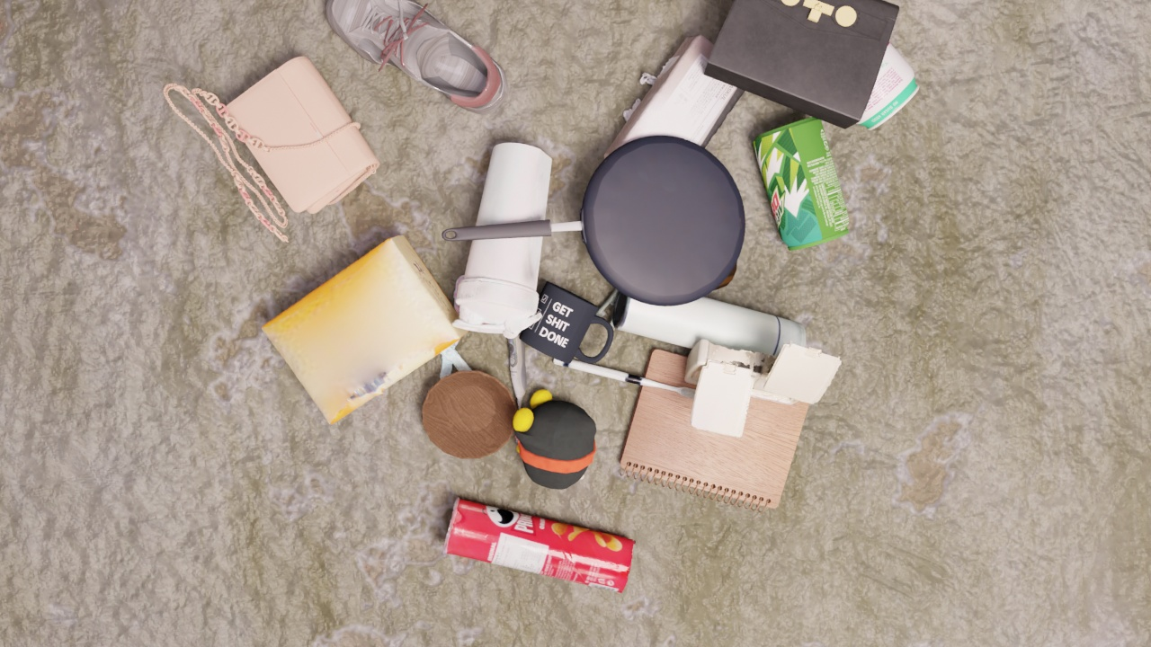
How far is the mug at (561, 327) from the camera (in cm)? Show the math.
Edges: (538, 306), (611, 342)
True span across the view ≈ 10.0 cm
Span in pixels = √((611 - 538)² + (342 - 306)²) = 81 px
Focal length ≈ 830 px
Depth = focal length · true span / span in pixels = 830 · 10.0 / 81 = 102.5 cm
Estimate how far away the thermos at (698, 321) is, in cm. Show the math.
Edges: (613, 315), (805, 333)
True span across the view ≈ 23.5 cm
Span in pixels = √((805 - 613)² + (333 - 315)²) = 193 px
Depth = focal length · true span / span in pixels = 830 · 23.5 / 193 = 101.1 cm
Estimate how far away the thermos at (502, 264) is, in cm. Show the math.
Edges: (510, 142), (494, 333)
True span across the view ≈ 22.5 cm
Span in pixels = √((510 - 494)² + (333 - 142)²) = 192 px
Depth = focal length · true span / span in pixels = 830 · 22.5 / 192 = 97.3 cm
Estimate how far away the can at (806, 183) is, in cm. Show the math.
Edges: (784, 124), (819, 243)
True span across the view ≈ 14.9 cm
Span in pixels = √((819 - 784)² + (243 - 124)²) = 124 px
Depth = focal length · true span / span in pixels = 830 · 14.9 / 124 = 99.7 cm
